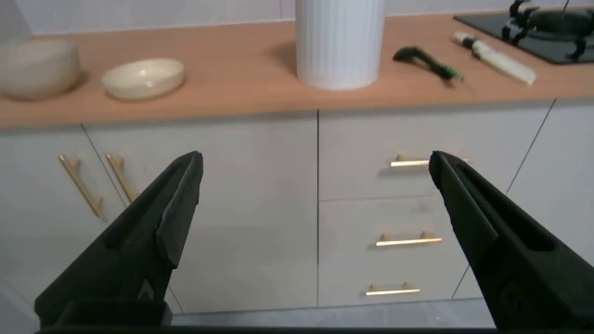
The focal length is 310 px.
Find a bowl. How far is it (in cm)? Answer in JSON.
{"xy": [37, 67], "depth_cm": 44.6}
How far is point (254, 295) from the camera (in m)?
0.813
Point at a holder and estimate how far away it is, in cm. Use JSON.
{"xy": [340, 42], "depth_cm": 42.3}
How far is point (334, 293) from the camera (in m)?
0.805
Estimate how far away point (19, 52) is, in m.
0.522
